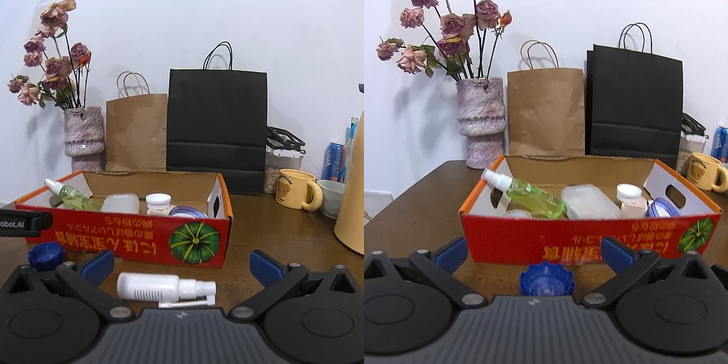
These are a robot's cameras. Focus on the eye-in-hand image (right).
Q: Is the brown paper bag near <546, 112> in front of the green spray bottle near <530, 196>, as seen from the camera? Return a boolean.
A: False
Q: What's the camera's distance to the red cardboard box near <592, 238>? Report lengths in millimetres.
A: 212 mm.
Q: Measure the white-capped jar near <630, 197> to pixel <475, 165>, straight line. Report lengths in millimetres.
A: 405 mm.
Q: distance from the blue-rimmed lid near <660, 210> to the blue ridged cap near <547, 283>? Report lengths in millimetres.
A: 200 mm.
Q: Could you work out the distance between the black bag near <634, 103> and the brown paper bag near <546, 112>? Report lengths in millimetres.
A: 229 mm.
